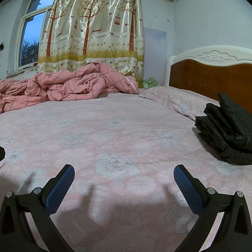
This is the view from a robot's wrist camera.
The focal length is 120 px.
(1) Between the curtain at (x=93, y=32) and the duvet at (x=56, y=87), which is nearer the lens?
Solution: duvet
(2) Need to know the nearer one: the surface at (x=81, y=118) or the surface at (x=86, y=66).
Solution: surface at (x=81, y=118)
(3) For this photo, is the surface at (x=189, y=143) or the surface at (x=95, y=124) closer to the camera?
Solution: surface at (x=189, y=143)
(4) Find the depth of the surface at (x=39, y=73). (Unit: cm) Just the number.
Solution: 61.9
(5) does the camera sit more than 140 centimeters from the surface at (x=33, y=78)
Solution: No
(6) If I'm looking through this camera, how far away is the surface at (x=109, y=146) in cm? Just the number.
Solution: 26.8
